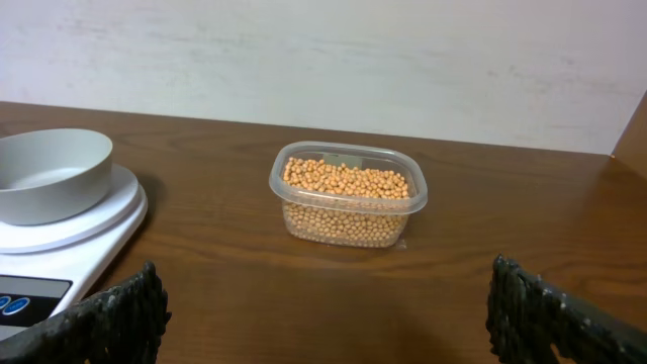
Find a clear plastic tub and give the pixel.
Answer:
(349, 216)

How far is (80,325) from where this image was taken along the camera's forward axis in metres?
0.068

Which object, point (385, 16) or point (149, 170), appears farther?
point (385, 16)

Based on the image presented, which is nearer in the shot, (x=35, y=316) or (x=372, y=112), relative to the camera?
(x=35, y=316)

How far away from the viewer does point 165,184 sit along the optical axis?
421mm

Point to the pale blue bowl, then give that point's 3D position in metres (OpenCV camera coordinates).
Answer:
(51, 172), at (-0.286, -0.009, 0.344)

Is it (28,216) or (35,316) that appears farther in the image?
(28,216)

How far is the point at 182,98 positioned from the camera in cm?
58.9

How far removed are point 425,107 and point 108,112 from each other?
0.583 metres

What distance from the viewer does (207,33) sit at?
53.4cm

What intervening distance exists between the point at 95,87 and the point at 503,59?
2.341ft

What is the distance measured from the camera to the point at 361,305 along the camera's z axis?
0.288 meters

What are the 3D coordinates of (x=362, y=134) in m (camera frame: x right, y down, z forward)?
(0.077, -0.084, 0.606)

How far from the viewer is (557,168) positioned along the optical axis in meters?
0.566

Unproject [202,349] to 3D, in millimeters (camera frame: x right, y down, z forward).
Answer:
(-88, 126, 244)

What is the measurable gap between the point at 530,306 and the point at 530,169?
57.2 centimetres

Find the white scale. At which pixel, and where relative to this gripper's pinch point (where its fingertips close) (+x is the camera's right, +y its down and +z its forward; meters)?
(71, 238), offset (-0.217, 0.015, 0.188)

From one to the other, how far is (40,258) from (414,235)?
1.183 feet

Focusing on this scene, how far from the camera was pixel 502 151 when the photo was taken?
0.607 m

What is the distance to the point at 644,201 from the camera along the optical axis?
49.3 centimetres
